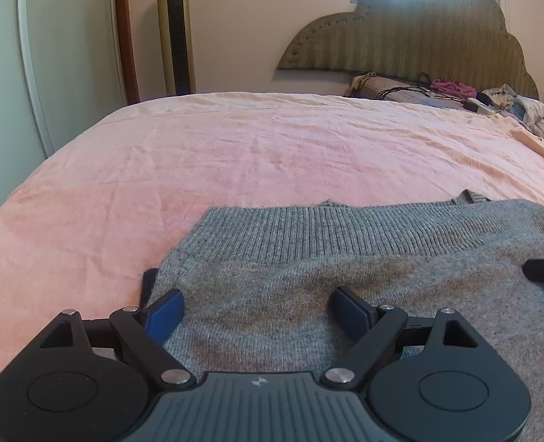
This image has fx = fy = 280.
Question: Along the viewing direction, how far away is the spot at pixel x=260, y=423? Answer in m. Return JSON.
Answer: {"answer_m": 0.046}

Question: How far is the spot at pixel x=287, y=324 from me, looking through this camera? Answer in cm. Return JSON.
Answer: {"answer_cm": 12.9}

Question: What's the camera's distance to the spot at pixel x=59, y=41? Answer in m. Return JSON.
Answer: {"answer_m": 0.581}

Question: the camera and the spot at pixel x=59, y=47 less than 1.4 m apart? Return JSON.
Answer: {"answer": true}

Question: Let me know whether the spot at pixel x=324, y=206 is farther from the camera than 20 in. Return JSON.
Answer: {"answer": false}

